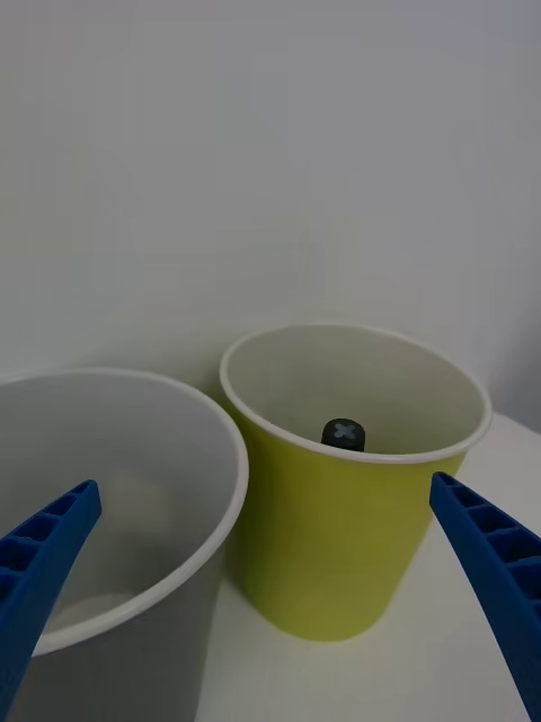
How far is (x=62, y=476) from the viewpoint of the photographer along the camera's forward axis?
0.33 meters

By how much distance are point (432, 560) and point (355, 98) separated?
0.46m

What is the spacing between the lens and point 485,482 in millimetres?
589

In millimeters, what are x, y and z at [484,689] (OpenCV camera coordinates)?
(178, 270, 363)

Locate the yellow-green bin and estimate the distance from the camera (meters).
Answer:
[338, 542], 0.311 meters

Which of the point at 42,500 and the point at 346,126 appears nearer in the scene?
the point at 42,500

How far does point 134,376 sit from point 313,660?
284 mm

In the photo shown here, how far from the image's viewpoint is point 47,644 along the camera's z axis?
0.16 m

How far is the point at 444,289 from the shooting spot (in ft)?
1.79

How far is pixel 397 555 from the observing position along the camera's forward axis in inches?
12.97

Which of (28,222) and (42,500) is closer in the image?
(28,222)

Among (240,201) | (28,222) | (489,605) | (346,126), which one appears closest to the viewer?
(489,605)

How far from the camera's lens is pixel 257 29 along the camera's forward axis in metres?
0.31

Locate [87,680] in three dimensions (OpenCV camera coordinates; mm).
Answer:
(-76, 132, 183)

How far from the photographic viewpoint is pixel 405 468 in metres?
0.27

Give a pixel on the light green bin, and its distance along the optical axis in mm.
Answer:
(338, 564), 325 mm

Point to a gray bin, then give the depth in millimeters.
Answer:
[113, 531], 354 millimeters

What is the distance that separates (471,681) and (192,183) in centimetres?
46.0

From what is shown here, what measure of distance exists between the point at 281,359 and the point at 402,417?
5.12 inches

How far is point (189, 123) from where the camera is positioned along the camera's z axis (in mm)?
304
